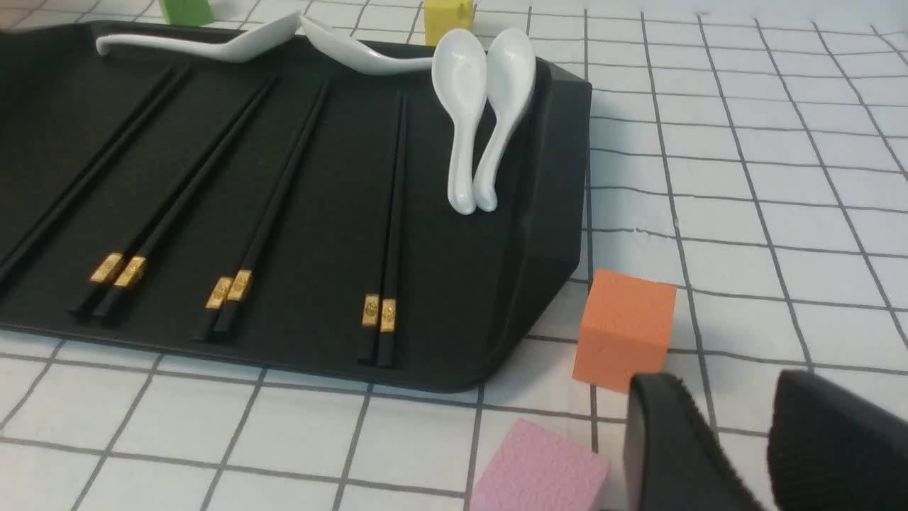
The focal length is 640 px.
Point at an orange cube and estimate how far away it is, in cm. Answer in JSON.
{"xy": [624, 331], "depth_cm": 26.2}
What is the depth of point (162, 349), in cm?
30.4
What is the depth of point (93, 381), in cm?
30.3
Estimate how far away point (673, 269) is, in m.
0.345
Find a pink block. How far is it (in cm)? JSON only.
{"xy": [539, 469], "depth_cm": 22.9}
